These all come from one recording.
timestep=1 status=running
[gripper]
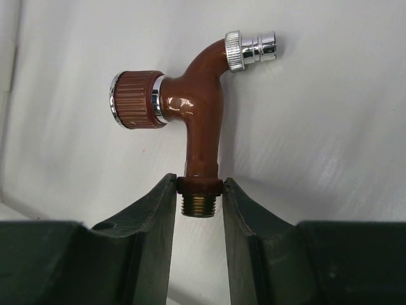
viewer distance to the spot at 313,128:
5.3 inches
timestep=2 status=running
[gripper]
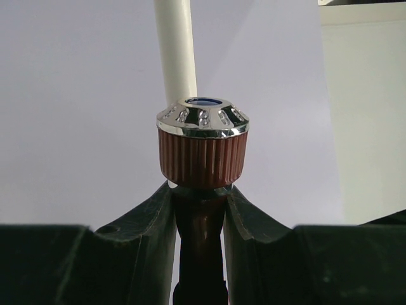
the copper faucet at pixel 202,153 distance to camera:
3.6 inches
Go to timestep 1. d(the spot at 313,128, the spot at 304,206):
1.7 inches
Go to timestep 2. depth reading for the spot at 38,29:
21.4 inches
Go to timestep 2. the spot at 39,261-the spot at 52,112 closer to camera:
the spot at 39,261
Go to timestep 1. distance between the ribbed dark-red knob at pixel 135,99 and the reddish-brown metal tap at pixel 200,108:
1.6 inches
